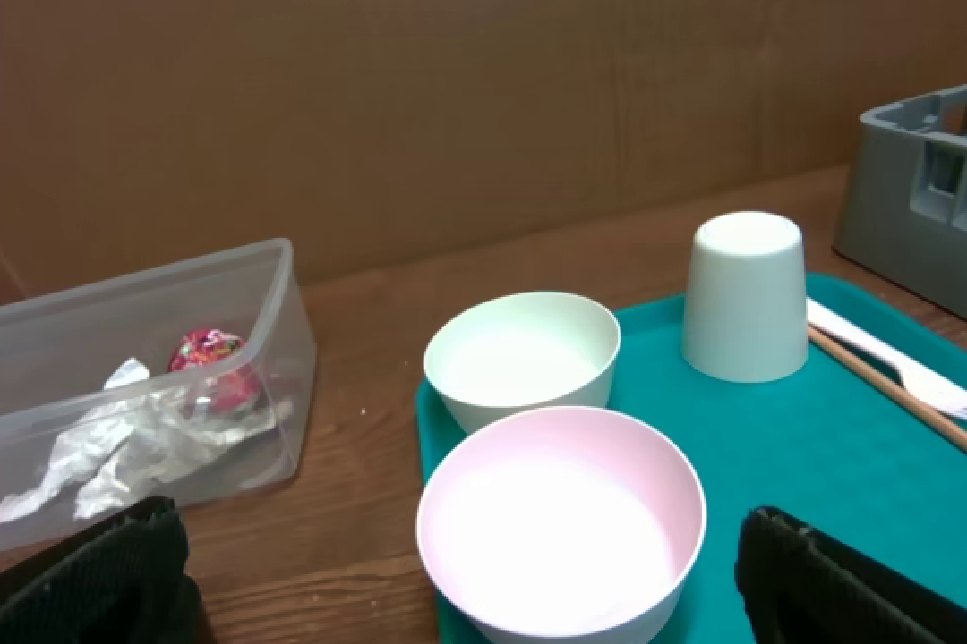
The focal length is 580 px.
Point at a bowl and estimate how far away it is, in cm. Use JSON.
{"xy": [563, 501], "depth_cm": 28.5}
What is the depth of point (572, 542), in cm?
26.9
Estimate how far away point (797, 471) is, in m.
0.289
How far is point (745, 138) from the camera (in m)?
0.589
